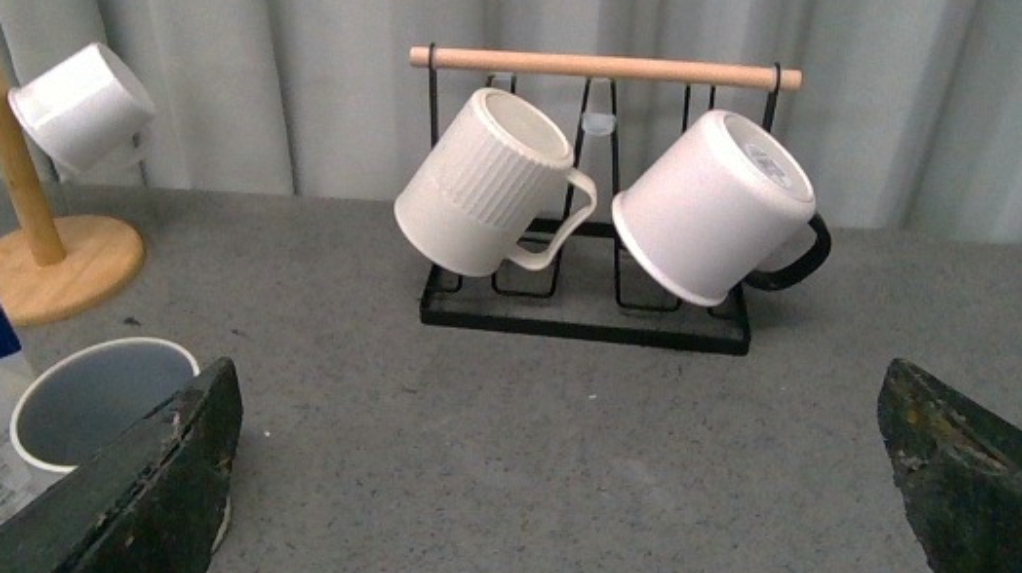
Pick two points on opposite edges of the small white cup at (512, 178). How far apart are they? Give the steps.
Physical size ≈ 11.2 cm
Endpoints: (447, 267), (553, 125)
Size in pixels = √((553 − 447)² + (267 − 125)²) = 177 px
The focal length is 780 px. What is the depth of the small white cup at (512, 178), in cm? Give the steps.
Depth = focal length × physical size ÷ size in pixels = 780 × 11.2 ÷ 177 = 49.4 cm
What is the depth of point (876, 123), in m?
0.624
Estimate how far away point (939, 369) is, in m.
0.509
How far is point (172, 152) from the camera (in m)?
0.696
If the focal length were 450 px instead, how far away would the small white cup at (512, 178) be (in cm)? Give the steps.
Depth = focal length × physical size ÷ size in pixels = 450 × 11.2 ÷ 177 = 28.5 cm
